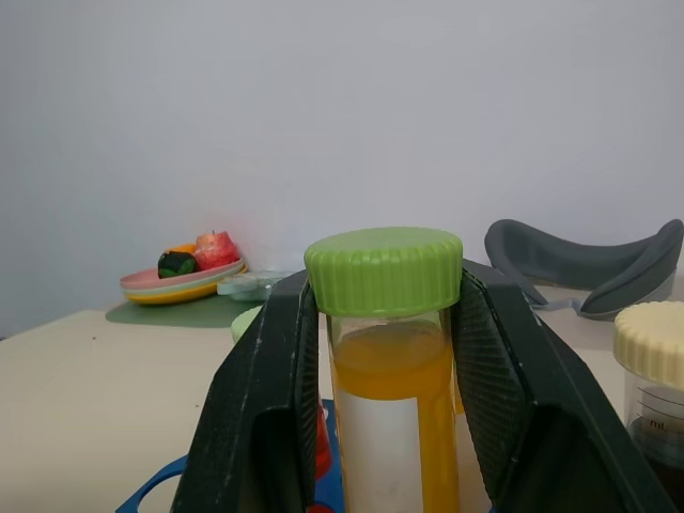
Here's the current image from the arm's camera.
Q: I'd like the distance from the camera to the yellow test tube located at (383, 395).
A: About 8.4 centimeters from the camera.
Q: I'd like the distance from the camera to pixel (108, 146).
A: About 84.5 centimeters from the camera.
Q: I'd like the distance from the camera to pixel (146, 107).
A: About 78.7 centimeters from the camera.
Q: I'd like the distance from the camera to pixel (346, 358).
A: About 8.8 centimeters from the camera.
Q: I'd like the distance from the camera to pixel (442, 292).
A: About 7.9 centimeters from the camera.
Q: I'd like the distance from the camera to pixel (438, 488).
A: About 8.9 centimeters from the camera.
